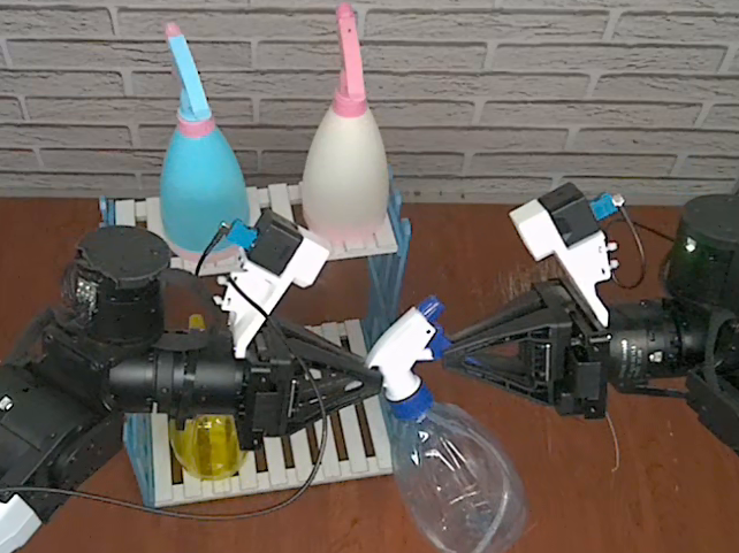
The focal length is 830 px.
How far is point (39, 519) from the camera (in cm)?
48.4
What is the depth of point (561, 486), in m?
0.953
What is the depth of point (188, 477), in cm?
93.0
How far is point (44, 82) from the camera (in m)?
1.118
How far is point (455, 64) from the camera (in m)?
1.096
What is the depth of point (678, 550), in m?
0.906
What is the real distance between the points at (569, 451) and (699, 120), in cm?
52.4
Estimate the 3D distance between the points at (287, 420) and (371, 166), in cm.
29.7
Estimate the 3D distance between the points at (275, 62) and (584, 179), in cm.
51.1
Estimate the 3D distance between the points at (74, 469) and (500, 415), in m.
0.642
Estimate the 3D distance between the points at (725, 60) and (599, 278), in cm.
68.9
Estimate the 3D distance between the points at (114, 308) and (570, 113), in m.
0.862
